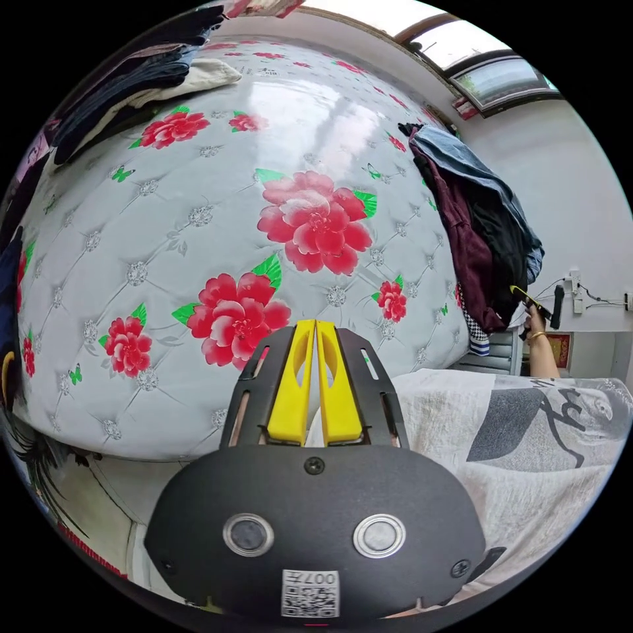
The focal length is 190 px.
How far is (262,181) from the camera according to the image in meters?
0.233

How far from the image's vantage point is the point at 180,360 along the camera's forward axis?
190 mm

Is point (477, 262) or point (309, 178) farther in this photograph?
point (477, 262)

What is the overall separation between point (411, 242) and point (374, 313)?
0.668 ft

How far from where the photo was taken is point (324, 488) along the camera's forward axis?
1.59 inches

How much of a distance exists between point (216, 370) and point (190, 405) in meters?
0.061

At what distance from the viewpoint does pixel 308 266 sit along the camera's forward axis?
0.262m

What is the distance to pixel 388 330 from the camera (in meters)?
0.320

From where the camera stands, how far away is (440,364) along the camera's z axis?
1.305 ft

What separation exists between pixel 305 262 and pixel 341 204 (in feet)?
0.454

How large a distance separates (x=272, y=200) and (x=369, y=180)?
0.233 m

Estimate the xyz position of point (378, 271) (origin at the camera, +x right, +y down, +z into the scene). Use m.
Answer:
(0.107, -0.092, 0.316)

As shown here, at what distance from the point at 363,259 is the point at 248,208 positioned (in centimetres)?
20.1

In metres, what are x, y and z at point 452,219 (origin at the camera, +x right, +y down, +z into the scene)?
(0.417, -0.324, 0.441)

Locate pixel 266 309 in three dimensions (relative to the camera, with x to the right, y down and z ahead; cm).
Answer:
(-7.0, -1.7, 23.7)

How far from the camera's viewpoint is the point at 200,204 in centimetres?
19.8

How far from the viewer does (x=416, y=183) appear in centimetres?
41.0

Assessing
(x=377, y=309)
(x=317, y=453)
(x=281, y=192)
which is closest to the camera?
(x=317, y=453)

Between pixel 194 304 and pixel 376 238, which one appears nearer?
pixel 194 304

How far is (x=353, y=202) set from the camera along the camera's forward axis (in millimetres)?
301

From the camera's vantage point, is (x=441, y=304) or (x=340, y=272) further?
(x=441, y=304)

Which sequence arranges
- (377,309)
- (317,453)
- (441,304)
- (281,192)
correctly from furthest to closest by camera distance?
(441,304), (377,309), (281,192), (317,453)

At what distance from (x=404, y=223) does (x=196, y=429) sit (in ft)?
1.756
